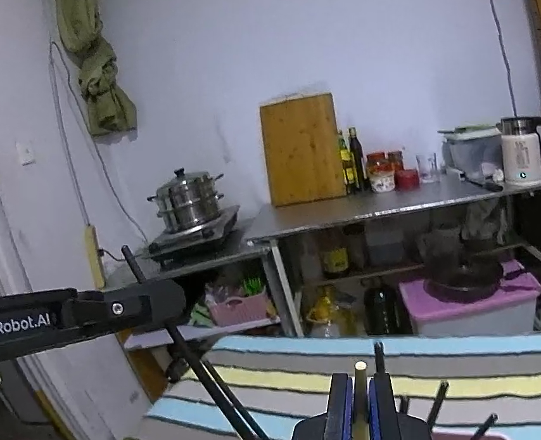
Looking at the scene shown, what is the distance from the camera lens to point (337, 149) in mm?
1551

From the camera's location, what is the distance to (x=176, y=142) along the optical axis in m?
1.718

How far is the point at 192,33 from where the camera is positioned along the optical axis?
159.5 cm

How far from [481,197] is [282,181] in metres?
0.812

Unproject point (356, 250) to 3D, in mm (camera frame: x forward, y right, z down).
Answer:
(1587, 354, 125)

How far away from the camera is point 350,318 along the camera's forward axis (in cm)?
164.8

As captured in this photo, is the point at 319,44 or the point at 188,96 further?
the point at 188,96

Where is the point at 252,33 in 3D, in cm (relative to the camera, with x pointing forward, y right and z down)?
(156.6, -11.3, -80.8)

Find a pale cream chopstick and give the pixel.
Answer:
(360, 434)

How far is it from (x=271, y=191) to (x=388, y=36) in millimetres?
833

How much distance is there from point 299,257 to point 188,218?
0.477m

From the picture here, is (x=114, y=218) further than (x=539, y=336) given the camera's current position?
Yes

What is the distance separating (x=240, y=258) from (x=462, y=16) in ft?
4.480

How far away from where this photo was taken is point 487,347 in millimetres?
471

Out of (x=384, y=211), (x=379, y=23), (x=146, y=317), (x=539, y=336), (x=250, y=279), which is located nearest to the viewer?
(x=146, y=317)

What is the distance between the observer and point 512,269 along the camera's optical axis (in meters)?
1.301

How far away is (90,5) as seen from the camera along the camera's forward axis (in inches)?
53.69

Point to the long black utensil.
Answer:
(204, 377)

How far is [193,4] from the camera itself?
156.2 cm
